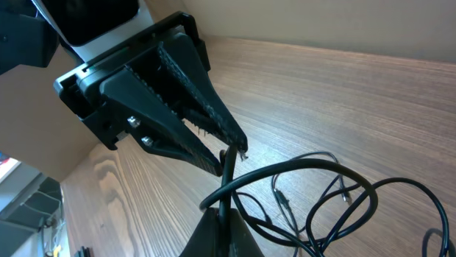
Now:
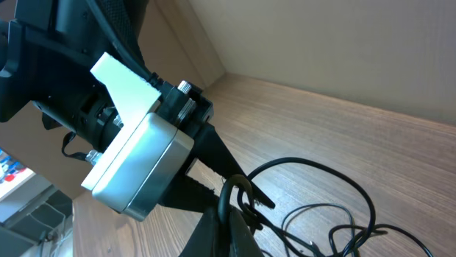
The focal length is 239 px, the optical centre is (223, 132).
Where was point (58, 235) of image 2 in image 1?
[57, 220]
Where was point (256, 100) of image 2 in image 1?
[236, 60]
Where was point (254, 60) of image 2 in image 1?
[230, 16]
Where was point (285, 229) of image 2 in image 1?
[274, 183]
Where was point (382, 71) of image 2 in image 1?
[361, 10]
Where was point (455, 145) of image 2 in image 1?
[435, 80]
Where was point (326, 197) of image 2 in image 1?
[310, 147]
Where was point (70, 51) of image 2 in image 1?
out of view
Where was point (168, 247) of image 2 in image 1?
[160, 215]
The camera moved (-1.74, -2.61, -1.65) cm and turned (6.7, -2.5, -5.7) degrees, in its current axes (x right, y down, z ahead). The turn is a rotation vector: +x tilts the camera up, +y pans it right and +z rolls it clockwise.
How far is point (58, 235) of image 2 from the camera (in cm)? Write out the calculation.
Same point in image 1: (57, 220)
Lens distortion: small
Corrected for the turn = (57, 220) rotated by (-6.7, 2.5, 5.7) degrees = (55, 233)
Disparity in x = 55 − 58 = -3 px, too small to triangulate
Depth ≈ 202.7 cm
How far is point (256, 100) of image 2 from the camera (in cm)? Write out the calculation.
Same point in image 1: (236, 60)
Lens distortion: small
Corrected for the turn = (236, 60) rotated by (-6.7, 2.5, 5.7) degrees = (252, 91)
Disparity in y = 91 − 100 = -9 px, too small to triangulate
Depth ≈ 77.0 cm
